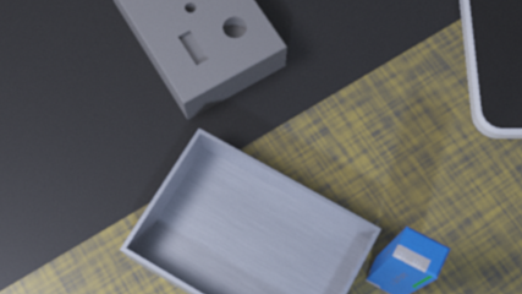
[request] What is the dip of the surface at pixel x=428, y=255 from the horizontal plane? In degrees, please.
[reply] 0
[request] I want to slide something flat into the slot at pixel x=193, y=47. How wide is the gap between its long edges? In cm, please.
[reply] 0.6
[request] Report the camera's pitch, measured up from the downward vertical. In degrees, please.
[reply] 20
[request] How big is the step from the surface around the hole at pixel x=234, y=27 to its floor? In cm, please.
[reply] 0.8
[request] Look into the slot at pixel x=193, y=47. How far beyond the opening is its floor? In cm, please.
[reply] 0.3
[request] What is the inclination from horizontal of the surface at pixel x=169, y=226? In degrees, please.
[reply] 0
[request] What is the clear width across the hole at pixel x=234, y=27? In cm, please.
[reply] 1.1
